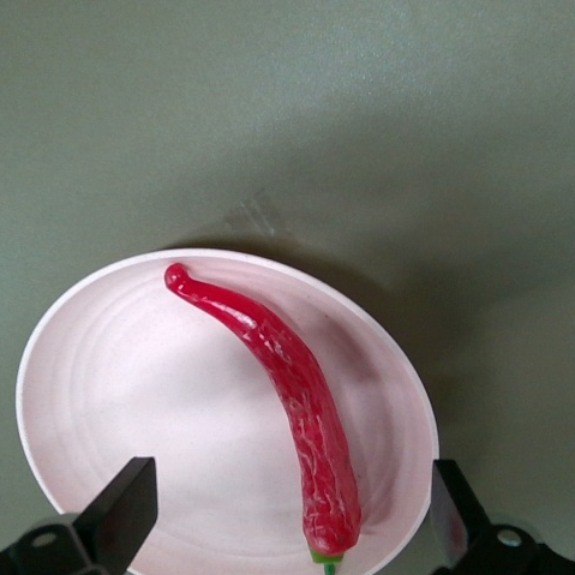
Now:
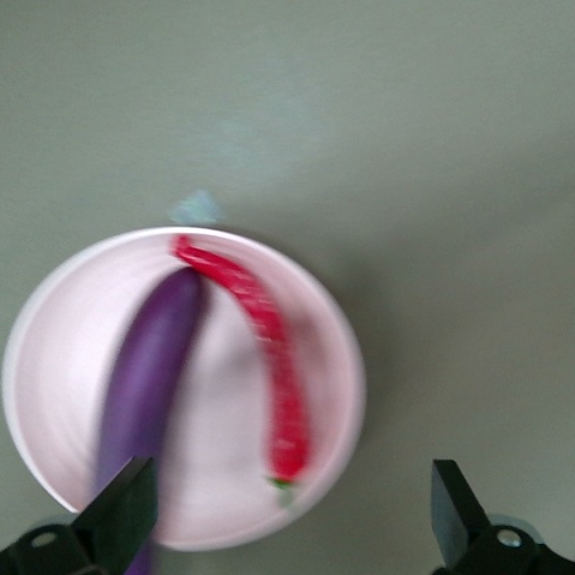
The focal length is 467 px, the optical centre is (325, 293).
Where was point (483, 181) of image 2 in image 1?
out of view
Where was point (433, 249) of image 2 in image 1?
[570, 312]
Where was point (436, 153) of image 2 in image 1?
out of view
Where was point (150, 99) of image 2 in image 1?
[203, 58]
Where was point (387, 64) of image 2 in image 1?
[564, 30]
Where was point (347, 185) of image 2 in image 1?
[463, 210]
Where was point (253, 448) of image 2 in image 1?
[289, 501]
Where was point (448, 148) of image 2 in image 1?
out of view
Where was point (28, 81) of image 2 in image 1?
[47, 19]
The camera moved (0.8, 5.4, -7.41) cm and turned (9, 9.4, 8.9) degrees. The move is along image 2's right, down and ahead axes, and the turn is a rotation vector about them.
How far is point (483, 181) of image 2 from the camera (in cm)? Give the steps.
Match in image 1: out of view, so can't triangulate
Depth ≈ 28.1 cm
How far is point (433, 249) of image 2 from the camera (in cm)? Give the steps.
Match in image 1: (570, 312)
Lens distortion: small
Without the rotation = (570, 312) rotated by (-9, -9.4, -8.9) degrees = (487, 352)
Disparity in y = 352 - 249 = 103 px
Pixels from centre = 352 - 293 = 59 px
Depth = (focal length * move down - pixels from centre * move ahead) / disparity = (467 * 5.4 - 59 * (-7.41)) / 103 = (2521.8 - (-437.19)) / 103 = 2958.99 / 103 = 28.7 cm
